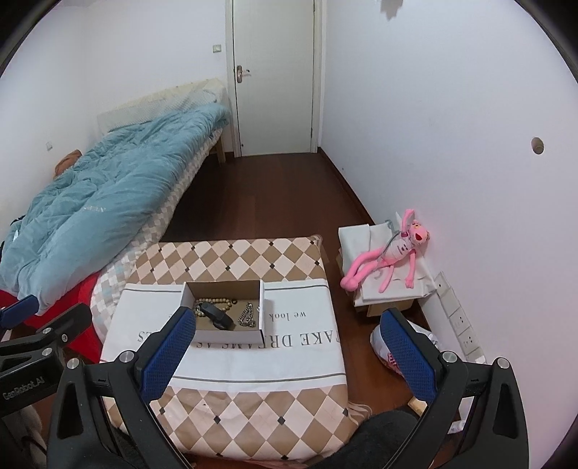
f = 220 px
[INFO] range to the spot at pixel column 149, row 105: 1602 mm
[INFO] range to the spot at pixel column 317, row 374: 385 mm
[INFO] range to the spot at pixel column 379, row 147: 1100 mm
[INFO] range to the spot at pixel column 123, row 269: 554 mm
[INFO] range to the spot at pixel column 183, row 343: 91 mm
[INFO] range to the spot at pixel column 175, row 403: 318 mm
